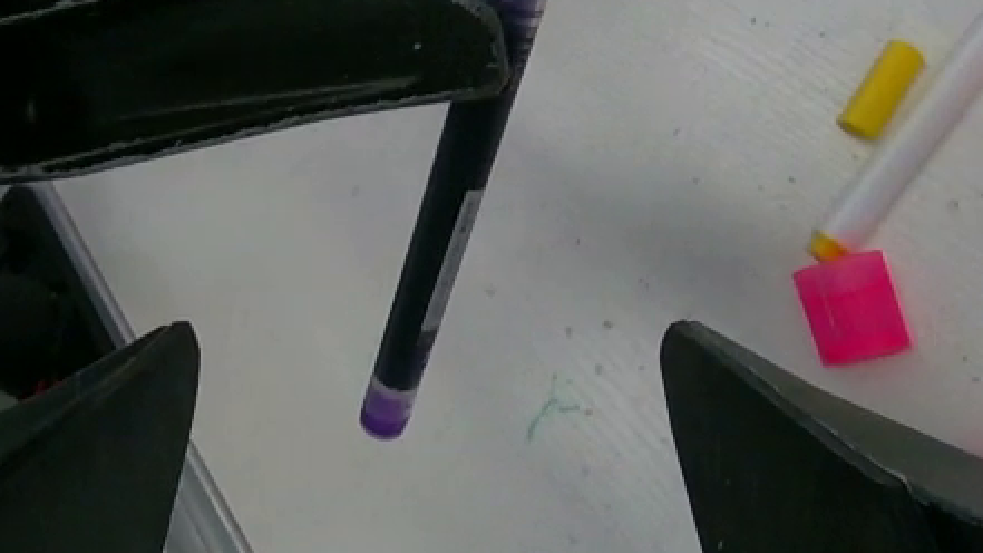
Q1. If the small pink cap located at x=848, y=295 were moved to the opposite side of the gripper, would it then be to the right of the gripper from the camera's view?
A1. no

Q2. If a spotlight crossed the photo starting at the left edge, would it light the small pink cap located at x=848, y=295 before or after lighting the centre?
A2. after

